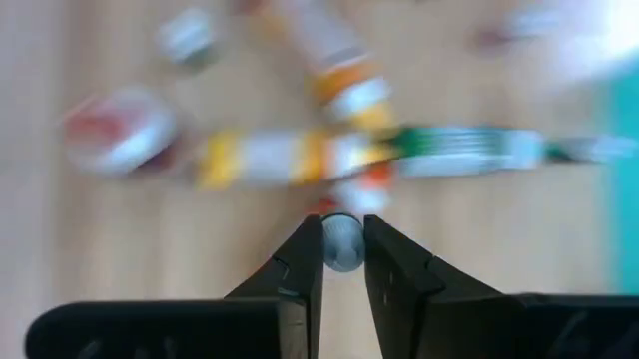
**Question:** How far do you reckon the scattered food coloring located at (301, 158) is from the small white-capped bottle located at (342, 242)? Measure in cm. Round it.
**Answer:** 10

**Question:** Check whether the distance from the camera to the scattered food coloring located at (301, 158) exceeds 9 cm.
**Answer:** Yes

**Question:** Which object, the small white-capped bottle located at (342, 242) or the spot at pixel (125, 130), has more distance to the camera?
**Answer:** spot at pixel (125, 130)

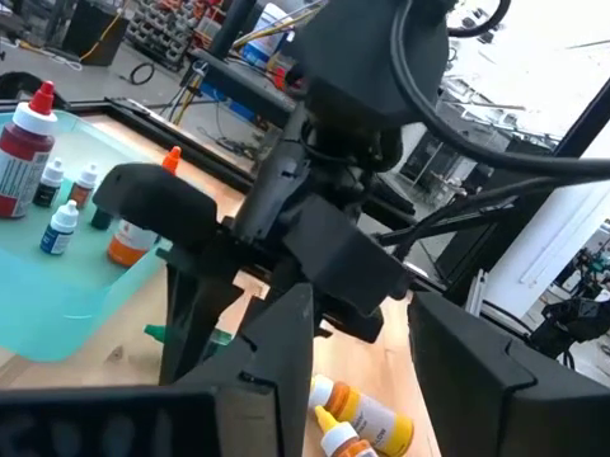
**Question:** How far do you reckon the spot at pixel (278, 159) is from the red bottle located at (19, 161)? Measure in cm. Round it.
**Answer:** 27

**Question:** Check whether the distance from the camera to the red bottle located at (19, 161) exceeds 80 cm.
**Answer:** No

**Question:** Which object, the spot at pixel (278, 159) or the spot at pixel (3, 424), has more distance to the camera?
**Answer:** spot at pixel (278, 159)

